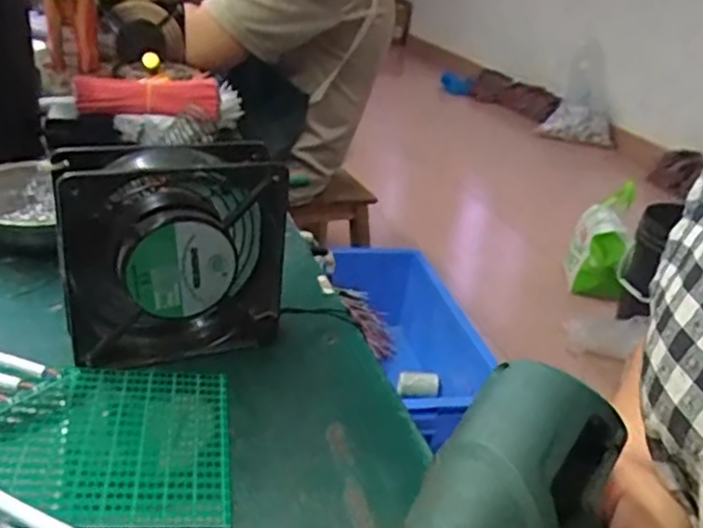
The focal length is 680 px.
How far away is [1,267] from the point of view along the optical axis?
491mm

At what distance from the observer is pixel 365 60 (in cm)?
128.8

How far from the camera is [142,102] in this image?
2.417 feet

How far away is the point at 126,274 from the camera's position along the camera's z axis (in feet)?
1.186

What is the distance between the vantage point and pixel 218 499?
30.9cm

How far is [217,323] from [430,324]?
0.959m

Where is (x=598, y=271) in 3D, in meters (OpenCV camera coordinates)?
(0.913, 0.029, 2.522)

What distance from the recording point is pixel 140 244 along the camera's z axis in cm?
35.6

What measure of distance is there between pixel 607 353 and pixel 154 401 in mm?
1946

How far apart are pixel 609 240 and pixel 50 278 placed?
7.679 feet

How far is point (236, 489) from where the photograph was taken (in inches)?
12.44

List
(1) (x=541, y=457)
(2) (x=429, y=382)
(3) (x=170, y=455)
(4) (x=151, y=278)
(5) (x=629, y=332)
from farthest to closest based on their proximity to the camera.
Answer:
1. (5) (x=629, y=332)
2. (2) (x=429, y=382)
3. (4) (x=151, y=278)
4. (3) (x=170, y=455)
5. (1) (x=541, y=457)

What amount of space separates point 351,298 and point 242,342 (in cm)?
89.4

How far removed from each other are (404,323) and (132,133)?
75.9 cm

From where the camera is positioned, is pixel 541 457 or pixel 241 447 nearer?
pixel 541 457

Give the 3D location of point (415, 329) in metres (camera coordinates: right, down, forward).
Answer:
(0.126, 0.130, 1.354)

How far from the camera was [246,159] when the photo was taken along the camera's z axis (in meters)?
0.387

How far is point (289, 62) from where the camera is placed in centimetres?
125.0

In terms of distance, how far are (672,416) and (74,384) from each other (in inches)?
11.09

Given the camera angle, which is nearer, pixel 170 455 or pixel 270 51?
pixel 170 455

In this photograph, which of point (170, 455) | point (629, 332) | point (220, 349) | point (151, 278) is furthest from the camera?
point (629, 332)

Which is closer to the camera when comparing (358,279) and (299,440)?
(299,440)

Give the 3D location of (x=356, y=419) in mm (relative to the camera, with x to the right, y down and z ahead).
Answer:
(3, 86, 375)
